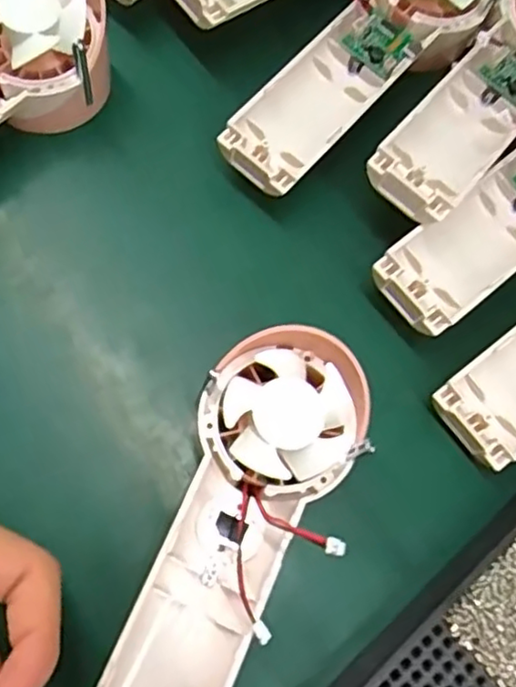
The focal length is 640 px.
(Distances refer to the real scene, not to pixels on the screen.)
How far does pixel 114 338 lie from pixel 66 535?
3.37 inches

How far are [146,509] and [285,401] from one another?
7.5cm

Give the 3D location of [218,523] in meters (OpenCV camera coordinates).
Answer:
(-0.015, 0.070, 0.250)

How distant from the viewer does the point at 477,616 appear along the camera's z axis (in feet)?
0.838

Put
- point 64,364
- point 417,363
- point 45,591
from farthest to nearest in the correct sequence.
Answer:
point 417,363, point 64,364, point 45,591

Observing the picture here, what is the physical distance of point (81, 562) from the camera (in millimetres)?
252

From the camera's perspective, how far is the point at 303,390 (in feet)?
0.793

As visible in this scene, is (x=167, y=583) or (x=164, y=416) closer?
(x=167, y=583)

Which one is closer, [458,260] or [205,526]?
[205,526]

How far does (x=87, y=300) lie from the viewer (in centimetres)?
28.8

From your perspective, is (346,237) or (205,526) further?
(346,237)

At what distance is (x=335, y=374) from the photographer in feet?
0.801

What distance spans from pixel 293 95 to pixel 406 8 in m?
0.078

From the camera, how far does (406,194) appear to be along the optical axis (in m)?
0.283

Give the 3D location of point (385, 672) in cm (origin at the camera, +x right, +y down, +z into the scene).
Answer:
(4.8, 12.5, 25.0)

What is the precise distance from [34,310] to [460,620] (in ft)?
0.712

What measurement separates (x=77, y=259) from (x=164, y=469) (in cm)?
10.5

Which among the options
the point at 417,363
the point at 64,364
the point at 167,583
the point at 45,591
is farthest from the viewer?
the point at 417,363

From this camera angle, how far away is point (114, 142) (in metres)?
0.317

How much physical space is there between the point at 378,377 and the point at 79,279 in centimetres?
14.4

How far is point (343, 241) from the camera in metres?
0.314

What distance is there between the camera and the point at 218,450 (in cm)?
24.9

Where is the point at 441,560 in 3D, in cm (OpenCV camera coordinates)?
(7.6, 9.0, 27.4)
